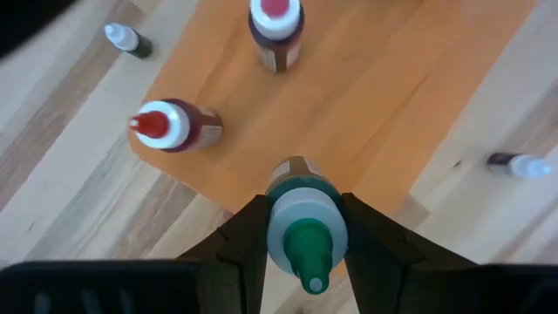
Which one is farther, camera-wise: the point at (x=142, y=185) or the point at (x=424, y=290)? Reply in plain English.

The point at (x=142, y=185).

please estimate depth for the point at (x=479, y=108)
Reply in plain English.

That's 25 cm.

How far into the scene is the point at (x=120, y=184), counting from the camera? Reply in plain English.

About 26 cm from the camera.

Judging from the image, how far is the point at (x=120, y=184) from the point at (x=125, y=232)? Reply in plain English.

The distance is about 5 cm.

